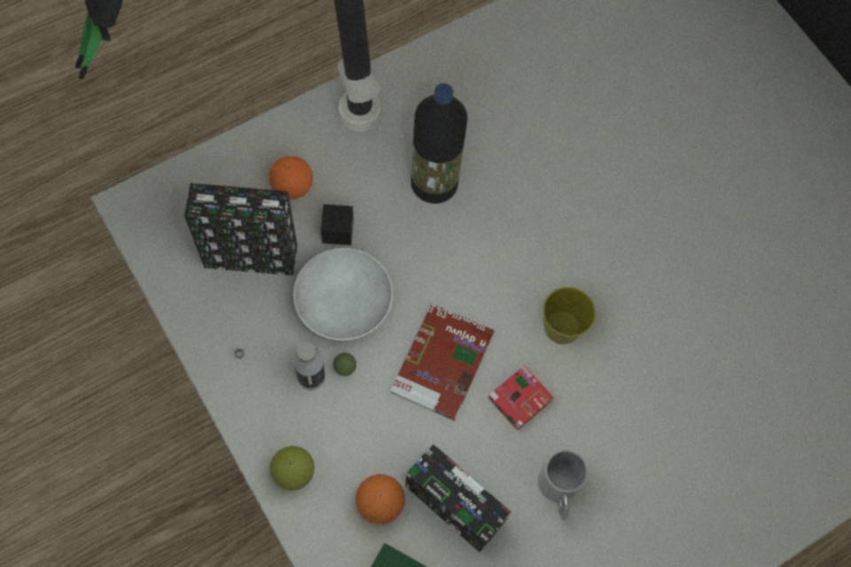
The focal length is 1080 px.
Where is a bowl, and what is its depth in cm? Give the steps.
Pixel: (343, 294)
Endpoints: (293, 294), (392, 294)
Size in the image = 392 - 293 = 99 px
True size ≈ 16.9 cm
Distance from the camera = focal length · true size / size in the image = 1080 · 16.9 / 99 = 184.4 cm
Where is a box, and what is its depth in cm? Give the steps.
Pixel: (520, 398)
Endpoints: (502, 413), (538, 382)
Size in the image = √((538 - 502)² + (413 - 382)²) = 48 px
True size ≈ 8.2 cm
Distance from the camera = focal length · true size / size in the image = 1080 · 8.2 / 48 = 184.5 cm
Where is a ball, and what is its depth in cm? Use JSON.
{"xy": [345, 364], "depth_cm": 181.7}
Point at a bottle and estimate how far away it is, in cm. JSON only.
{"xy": [309, 367], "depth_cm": 173.7}
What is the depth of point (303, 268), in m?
1.863
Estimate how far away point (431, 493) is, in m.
1.678
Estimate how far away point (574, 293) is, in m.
1.853
